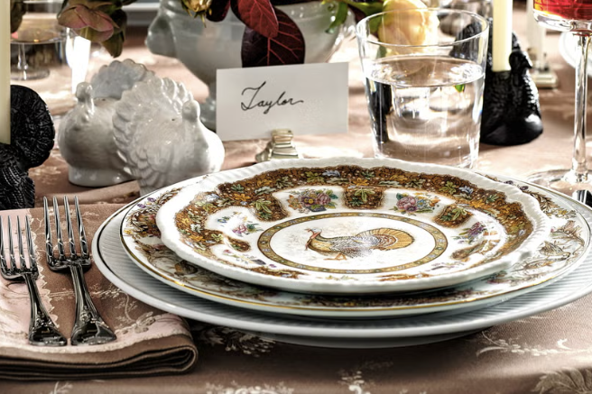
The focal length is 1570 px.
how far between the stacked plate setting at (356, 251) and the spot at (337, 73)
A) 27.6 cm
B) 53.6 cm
A

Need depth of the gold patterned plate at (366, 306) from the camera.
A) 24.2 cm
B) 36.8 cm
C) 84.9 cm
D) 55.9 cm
C

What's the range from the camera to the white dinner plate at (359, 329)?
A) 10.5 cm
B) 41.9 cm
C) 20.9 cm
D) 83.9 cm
D

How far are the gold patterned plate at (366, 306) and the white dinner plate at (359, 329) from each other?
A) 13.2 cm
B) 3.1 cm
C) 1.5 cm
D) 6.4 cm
C

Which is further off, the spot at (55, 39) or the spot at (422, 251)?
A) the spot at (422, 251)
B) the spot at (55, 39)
B

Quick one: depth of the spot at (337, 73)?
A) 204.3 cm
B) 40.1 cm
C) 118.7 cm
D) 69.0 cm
C

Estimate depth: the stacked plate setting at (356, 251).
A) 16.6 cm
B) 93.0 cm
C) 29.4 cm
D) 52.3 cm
B

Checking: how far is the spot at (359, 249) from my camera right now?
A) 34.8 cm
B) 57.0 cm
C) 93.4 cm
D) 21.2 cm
C

